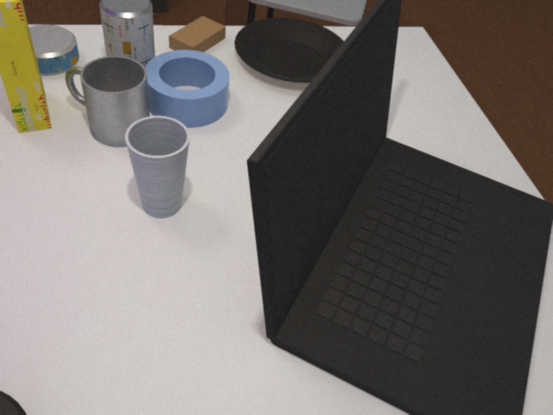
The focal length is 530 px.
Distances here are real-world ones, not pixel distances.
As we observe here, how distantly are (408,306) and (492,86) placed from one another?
91.62 inches

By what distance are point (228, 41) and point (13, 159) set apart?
0.398 m

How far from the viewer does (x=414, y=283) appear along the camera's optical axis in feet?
1.878

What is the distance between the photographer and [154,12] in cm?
265.5

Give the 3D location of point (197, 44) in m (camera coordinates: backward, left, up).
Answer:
(-0.815, 0.122, 0.252)

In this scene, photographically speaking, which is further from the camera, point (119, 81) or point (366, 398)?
point (119, 81)

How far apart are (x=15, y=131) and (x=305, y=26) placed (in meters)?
0.493

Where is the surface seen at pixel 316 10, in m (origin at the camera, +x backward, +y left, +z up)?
(-1.922, -0.148, 0.718)

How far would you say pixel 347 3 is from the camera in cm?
198.9

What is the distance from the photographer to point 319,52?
0.874 meters

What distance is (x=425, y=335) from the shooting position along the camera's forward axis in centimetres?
53.1

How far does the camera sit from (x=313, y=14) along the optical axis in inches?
75.93

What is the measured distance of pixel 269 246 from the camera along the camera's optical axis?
0.428 metres

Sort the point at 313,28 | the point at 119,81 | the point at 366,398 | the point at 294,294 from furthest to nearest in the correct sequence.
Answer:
the point at 313,28, the point at 119,81, the point at 294,294, the point at 366,398

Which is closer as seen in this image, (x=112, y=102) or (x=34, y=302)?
(x=34, y=302)

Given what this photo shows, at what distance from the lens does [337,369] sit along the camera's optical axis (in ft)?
1.629

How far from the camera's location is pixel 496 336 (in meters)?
0.541

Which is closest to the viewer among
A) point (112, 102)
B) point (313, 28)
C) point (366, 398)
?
point (366, 398)

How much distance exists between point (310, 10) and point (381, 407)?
169.7 cm

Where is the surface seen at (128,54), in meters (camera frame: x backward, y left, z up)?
(-0.701, 0.197, 0.203)

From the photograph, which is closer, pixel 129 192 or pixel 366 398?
pixel 366 398

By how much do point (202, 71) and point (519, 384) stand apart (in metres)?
0.556

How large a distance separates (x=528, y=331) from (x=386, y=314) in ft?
0.494
